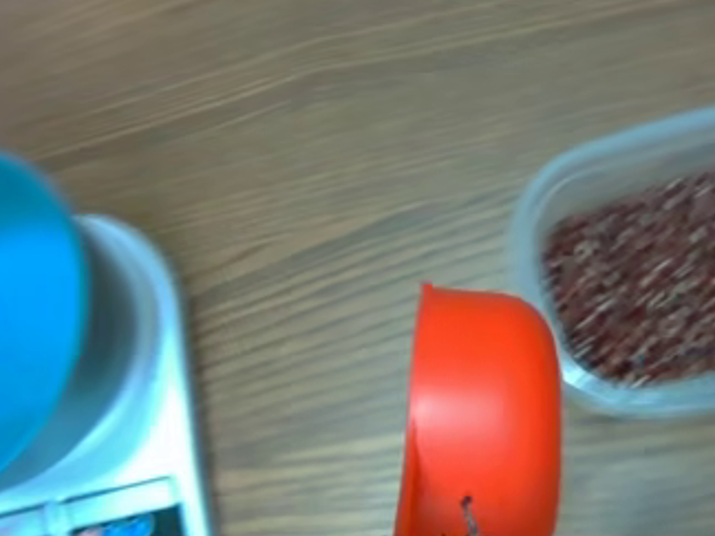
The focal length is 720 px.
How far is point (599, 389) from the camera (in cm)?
27.9
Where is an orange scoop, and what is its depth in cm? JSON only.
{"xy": [479, 429], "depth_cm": 12.2}
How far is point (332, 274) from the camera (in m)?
0.392
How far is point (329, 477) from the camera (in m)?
0.366
